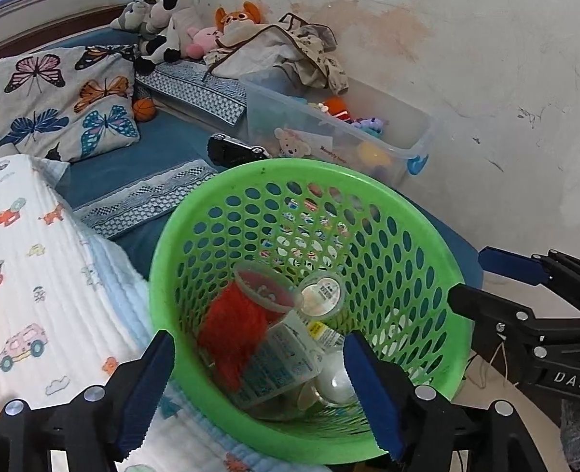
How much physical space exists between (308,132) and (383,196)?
0.368 metres

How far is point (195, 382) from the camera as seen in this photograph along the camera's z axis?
0.150 metres

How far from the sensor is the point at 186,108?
2.973 ft

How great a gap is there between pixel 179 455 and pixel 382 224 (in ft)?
0.932

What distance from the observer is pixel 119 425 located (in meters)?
0.055

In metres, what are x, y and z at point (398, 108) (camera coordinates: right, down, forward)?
(0.303, -0.349, 0.728)

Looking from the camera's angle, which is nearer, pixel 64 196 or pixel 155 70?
pixel 64 196

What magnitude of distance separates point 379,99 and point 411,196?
300 mm

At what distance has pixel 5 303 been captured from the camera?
14.8 centimetres

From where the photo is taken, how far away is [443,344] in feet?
0.733

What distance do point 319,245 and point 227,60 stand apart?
28.18 inches

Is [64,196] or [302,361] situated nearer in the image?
[302,361]

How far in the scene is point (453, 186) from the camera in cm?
74.6

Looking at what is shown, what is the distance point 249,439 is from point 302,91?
860 mm

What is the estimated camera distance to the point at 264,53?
2.459 feet

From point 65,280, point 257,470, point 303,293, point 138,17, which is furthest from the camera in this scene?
point 138,17

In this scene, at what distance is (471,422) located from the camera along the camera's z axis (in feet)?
0.201

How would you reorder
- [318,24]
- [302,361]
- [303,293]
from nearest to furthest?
[302,361] → [303,293] → [318,24]

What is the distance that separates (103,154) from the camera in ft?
2.516

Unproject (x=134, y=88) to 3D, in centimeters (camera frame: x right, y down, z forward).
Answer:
(-57.1, -57.8, 92.1)

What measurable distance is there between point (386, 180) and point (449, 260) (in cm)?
38.8

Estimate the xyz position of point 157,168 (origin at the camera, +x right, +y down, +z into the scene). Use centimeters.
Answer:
(-36.3, -19.3, 75.5)

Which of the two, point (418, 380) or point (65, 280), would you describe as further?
point (418, 380)
